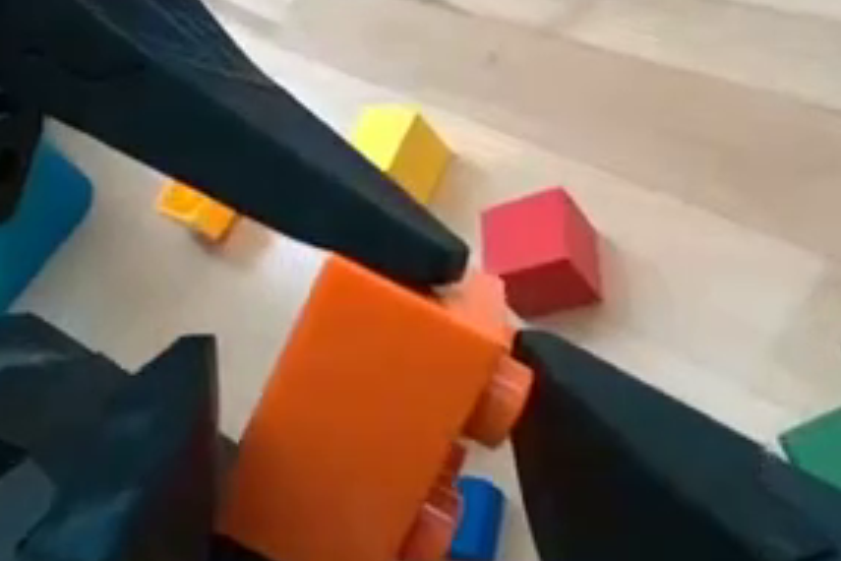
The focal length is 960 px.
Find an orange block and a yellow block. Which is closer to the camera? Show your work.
Orange block: at (399, 379), depth: about 9.3 cm
Yellow block: at (393, 137), depth: about 38.2 cm
Compare the depths: 9.3 < 38.2
Closer to the camera: orange block
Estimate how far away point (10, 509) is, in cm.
6.4
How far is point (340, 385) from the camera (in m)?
0.094
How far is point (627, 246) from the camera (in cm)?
32.8
